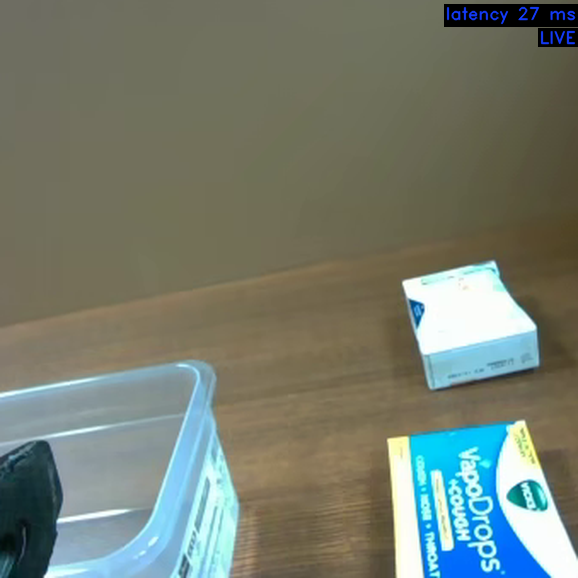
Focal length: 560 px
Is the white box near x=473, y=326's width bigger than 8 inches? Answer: no
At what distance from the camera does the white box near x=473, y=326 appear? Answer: It's about 15.6 inches away.
